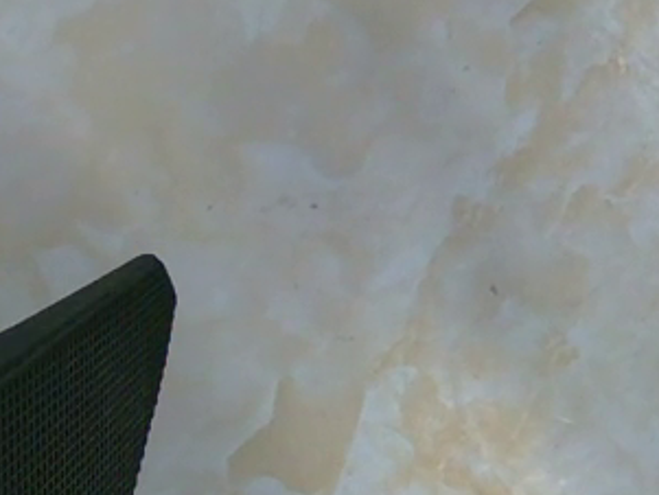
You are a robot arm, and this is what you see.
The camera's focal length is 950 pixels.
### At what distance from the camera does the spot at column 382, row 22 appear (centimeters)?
27.0 cm.

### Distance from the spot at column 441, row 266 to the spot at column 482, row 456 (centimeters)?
5.6 cm.

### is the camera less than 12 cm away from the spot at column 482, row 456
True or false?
False.

